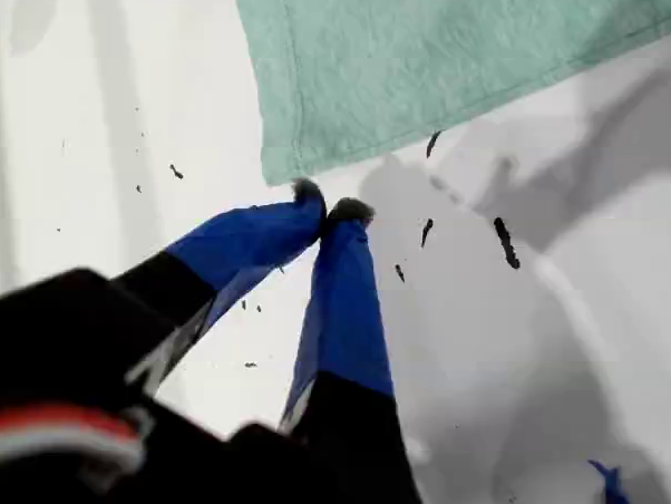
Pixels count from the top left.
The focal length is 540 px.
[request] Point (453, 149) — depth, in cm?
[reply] approx. 18.1 cm
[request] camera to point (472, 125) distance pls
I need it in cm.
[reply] approx. 17.7 cm
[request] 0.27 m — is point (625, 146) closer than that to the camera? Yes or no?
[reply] yes
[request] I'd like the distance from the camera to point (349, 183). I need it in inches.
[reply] approx. 8.1 in
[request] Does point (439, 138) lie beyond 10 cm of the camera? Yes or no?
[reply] yes
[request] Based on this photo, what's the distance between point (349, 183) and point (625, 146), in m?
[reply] approx. 0.091 m
